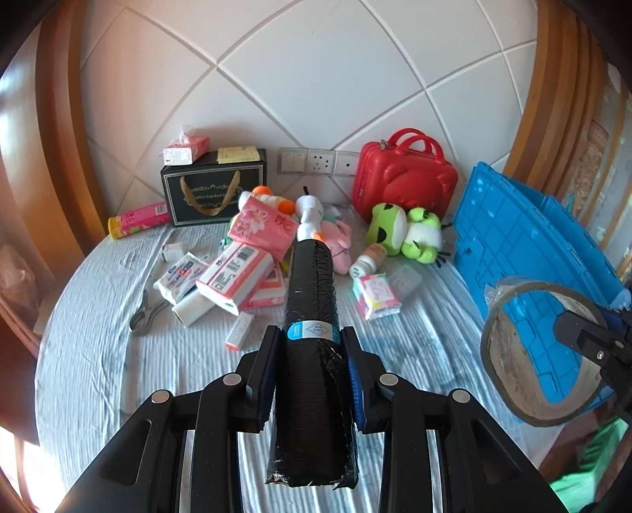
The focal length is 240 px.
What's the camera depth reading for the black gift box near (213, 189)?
roughly 22.3 inches
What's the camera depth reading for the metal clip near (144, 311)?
roughly 15.7 inches
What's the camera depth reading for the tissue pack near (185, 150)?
roughly 18.6 inches
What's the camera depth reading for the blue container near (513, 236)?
roughly 14.1 inches
